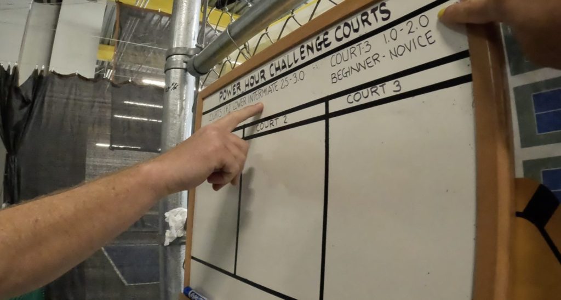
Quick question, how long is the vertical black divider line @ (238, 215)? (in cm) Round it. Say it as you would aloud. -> Twenty-six centimetres.
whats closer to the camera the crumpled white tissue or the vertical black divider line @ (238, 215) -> The vertical black divider line.
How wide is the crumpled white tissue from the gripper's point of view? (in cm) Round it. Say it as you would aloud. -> Five centimetres.
